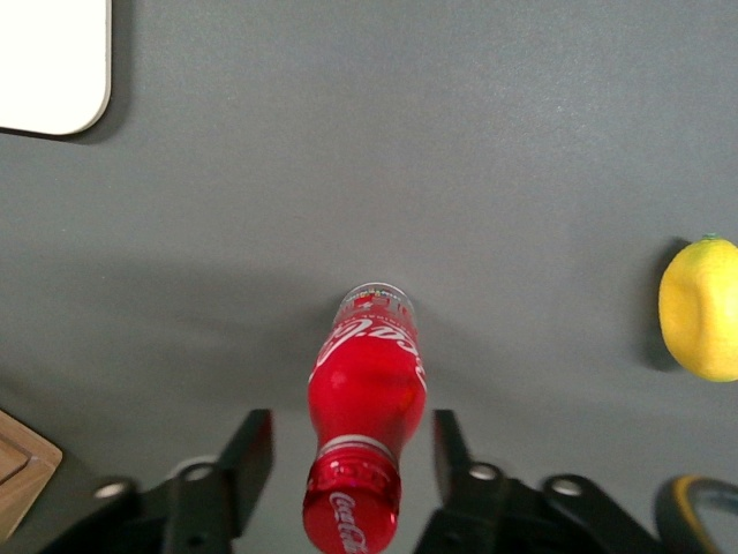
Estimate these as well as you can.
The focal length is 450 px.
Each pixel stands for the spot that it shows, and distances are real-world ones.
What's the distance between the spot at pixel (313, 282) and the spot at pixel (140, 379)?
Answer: About 14.5 centimetres, straight-line.
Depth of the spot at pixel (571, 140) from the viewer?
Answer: It's about 26.8 centimetres away.
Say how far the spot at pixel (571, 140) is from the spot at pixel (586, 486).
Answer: About 22.7 centimetres, straight-line.
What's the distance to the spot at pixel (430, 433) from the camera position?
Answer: Somewhere near 31.2 centimetres.
